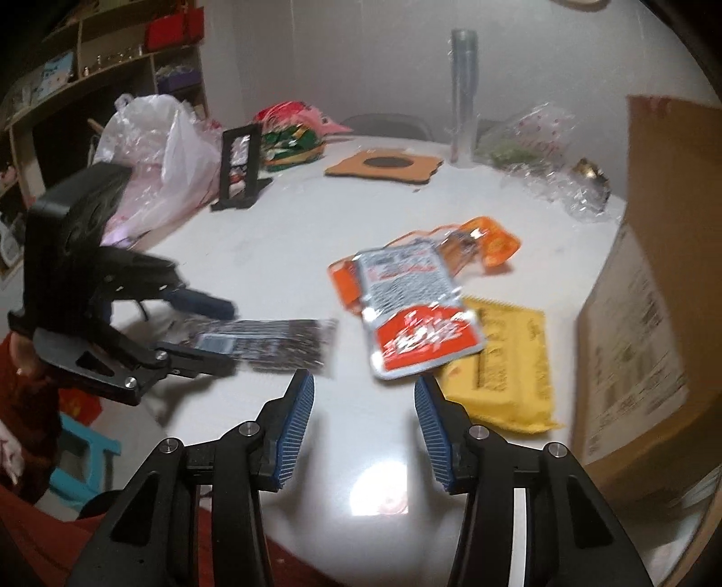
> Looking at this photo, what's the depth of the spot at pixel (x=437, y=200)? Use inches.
around 13.8 in
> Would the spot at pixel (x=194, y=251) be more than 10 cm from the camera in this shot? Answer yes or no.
yes
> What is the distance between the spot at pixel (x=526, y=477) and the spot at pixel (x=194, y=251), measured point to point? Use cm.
around 37.4 cm
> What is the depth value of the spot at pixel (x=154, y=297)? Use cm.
around 17.3 cm
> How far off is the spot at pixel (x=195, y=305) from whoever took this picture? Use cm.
around 18.8 cm
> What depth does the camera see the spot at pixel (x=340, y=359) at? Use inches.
around 7.0 in
